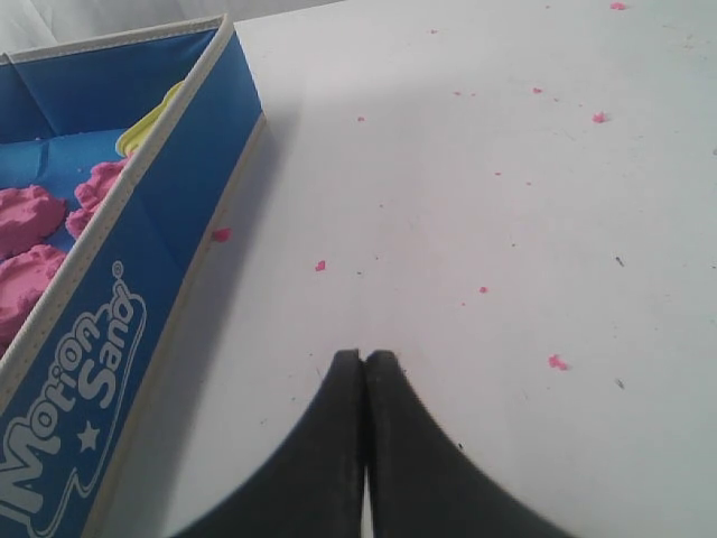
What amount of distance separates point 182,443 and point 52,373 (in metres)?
0.070

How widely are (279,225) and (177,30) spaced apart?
0.627 feet

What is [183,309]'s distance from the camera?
0.331m

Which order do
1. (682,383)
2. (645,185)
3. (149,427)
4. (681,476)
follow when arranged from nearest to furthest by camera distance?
(681,476)
(682,383)
(149,427)
(645,185)

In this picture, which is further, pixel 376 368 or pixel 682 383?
pixel 682 383

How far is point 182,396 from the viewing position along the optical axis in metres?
0.284

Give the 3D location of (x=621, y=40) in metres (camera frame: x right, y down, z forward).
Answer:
(0.224, -0.172, 0.471)

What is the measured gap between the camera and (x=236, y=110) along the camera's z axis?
42.1 centimetres

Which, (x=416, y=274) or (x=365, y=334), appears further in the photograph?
(x=416, y=274)

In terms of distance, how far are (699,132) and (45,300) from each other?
39.1 centimetres

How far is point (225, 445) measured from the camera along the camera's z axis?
0.850 ft

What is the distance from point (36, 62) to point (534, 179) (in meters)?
0.407

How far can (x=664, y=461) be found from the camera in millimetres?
220

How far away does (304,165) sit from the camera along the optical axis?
420 mm

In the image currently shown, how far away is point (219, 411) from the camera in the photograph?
10.76 inches

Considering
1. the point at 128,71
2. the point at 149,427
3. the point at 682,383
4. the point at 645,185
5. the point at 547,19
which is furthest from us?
the point at 547,19

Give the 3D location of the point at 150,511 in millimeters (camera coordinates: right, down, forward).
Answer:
(-90, 116, 243)

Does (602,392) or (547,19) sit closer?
(602,392)

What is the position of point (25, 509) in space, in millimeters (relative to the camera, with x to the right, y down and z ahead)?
(-122, 98, 205)

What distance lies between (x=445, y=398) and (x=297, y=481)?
0.640 ft

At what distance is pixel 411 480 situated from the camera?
0.071 metres

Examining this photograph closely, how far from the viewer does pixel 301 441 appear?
0.268ft

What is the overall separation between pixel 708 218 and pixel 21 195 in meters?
0.460
